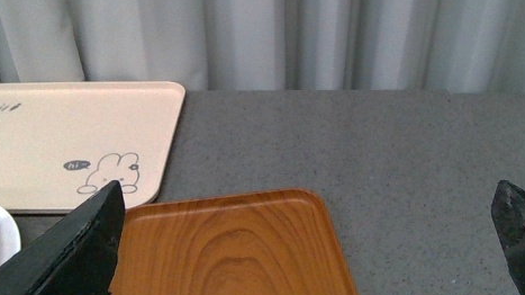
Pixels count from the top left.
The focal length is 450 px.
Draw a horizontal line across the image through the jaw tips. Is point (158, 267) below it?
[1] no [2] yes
[2] yes
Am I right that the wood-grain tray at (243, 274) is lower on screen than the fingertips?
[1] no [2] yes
[2] yes
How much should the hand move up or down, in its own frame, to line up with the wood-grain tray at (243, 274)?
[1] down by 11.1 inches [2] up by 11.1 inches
[1] down by 11.1 inches
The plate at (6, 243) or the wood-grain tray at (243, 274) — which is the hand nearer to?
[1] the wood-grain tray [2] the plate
[1] the wood-grain tray
